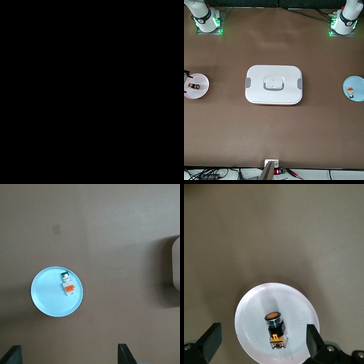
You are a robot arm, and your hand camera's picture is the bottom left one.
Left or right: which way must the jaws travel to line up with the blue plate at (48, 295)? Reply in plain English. To bring the tool in line with the blue plate at (48, 295), nudge it left.
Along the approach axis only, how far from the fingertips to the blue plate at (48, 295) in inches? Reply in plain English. The axial distance from the jaws to the blue plate at (48, 295) is 16.8 in.
